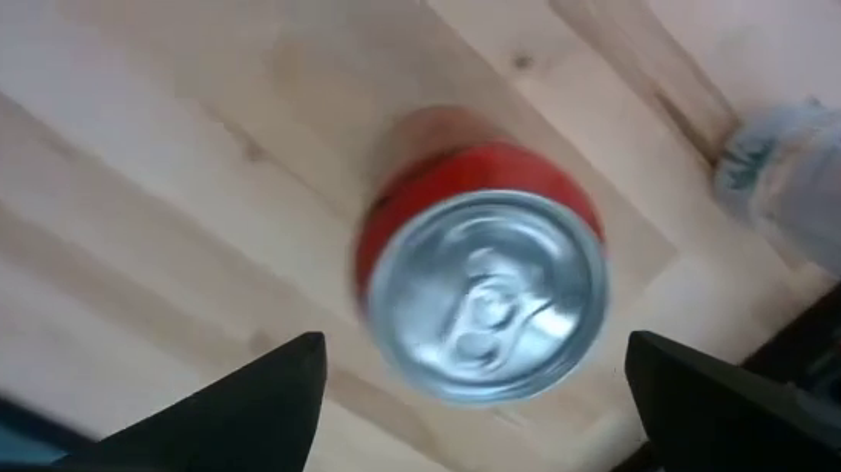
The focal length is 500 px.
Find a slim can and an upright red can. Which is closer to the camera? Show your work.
Slim can: pixel (827, 170), depth ≈ 17.0 cm
Upright red can: pixel (483, 291), depth ≈ 10.9 cm
Compare the depths: 10.9 < 17.0
Closer to the camera: upright red can
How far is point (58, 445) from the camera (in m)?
0.262
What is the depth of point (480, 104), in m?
0.210
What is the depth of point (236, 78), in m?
0.198
